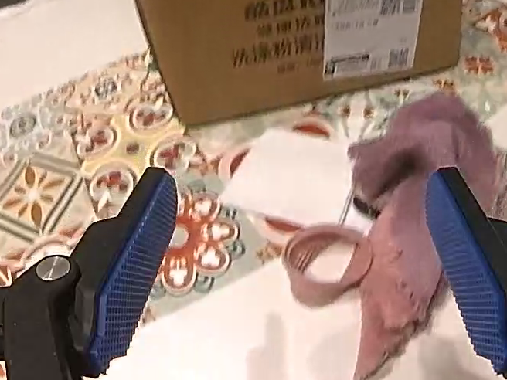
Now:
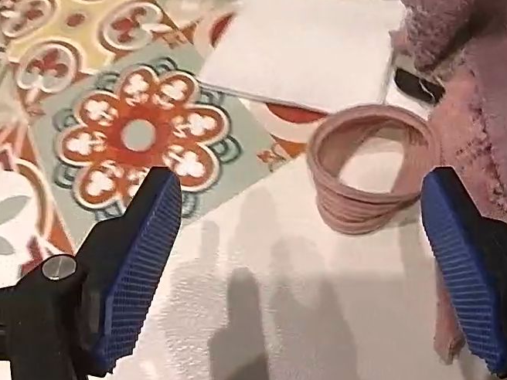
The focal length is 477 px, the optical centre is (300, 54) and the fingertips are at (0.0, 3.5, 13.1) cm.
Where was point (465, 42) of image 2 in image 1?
[400, 180]
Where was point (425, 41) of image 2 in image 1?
[363, 183]
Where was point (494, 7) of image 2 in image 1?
[414, 158]
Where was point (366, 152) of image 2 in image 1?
[326, 255]
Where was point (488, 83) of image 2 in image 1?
[405, 215]
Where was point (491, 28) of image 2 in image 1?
[417, 171]
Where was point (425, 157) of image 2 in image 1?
[363, 258]
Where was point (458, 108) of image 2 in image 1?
[384, 232]
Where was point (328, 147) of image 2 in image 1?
[298, 250]
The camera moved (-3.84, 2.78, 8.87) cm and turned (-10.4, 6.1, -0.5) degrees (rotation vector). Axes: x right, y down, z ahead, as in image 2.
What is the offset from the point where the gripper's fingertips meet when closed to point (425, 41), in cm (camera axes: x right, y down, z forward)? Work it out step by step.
In image 1: (363, 183)
Lens distortion: small
With the camera's turn undone = (363, 183) rotated by (10.4, -6.1, 0.5) degrees = (310, 93)
Shift in x = 310 - 425 = -115 px
Pixels from centre = 310 - 300 = 10 px
Depth = (focal length · move right - pixels from centre · move ahead) / shift = (477 · (-3.84) - 10 · 8.87) / (-115) = (-1831.68 - 88.7) / (-115) = -1920.38 / (-115) = 16.7 cm
Right of the camera = (x - centre x) · depth / focal length = (425 - 300) · 16.7 / 477 = 4.4 cm
Down from the camera = (y - centre y) · depth / focal length = (41 - 54) · 16.7 / 477 = -0.5 cm
Offset = (right, down, depth) - fingertips = (4.4, -0.5, 16.7) - (0.0, 3.5, 13.1) = (4.4, -4.0, 3.6) cm
Between the fingers? no
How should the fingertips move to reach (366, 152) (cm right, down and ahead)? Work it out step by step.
In image 1: (326, 255)
Lens distortion: large, but it has little effect on this depth
With the camera's turn undone = (326, 255) rotated by (10.4, -6.1, 0.5) degrees = (274, 159)
Shift in x = 274 - 366 = -92 px
Pixels from centre = 274 - 300 = -26 px
Depth = (focal length · move right - pixels from centre · move ahead) / shift = (477 · (-3.84) - (-26) · 8.87) / (-92) = (-1831.68 - (-230.62)) / (-92) = -1601.06 / (-92) = 17.4 cm
Right of the camera = (x - centre x) · depth / focal length = (366 - 300) · 17.4 / 477 = 2.4 cm
Down from the camera = (y - centre y) · depth / focal length = (152 - 54) · 17.4 / 477 = 3.6 cm
Offset = (right, down, depth) - fingertips = (2.4, 3.6, 17.4) - (0.0, 3.5, 13.1) = (2.4, 0.1, 4.3) cm
Between the fingers? no
